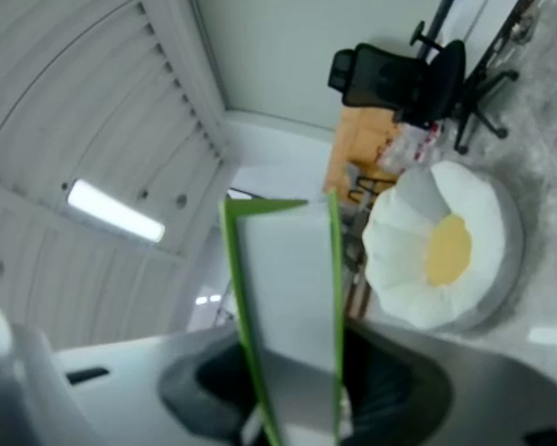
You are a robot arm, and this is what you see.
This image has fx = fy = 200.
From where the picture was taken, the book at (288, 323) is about 0.07 metres away.
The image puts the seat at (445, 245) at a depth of 0.70 metres.
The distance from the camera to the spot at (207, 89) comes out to 1.90 metres.
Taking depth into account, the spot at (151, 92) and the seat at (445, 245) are 2.52 metres apart.
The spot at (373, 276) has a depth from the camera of 0.95 metres.
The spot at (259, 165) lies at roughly 3.07 metres from the camera.
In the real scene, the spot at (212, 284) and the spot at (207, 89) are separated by 5.99 metres, point to point.
